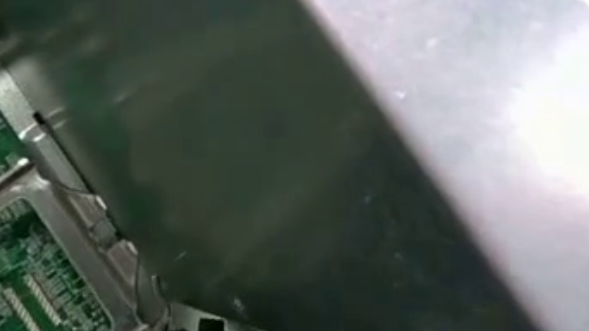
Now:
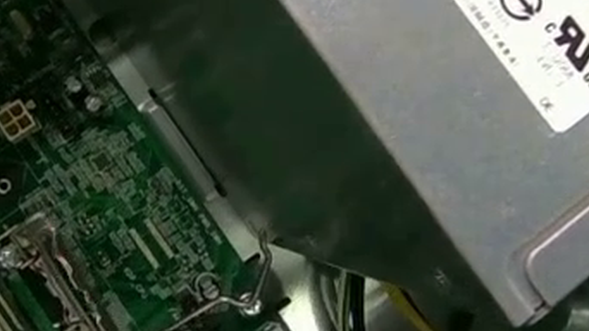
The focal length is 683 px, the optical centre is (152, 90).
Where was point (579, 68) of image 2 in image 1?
out of view
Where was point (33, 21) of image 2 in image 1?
out of view
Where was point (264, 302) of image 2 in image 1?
out of view
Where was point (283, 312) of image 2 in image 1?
out of view
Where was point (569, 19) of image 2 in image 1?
out of view
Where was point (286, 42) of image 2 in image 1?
out of view
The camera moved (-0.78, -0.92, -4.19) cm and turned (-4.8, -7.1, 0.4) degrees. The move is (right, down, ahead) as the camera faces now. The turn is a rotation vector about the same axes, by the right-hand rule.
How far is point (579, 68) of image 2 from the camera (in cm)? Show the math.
Same point in image 1: out of view, so can't triangulate
Depth: about 8.8 cm
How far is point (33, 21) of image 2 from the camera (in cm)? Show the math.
Same point in image 1: out of view, so can't triangulate
Depth: about 22.8 cm
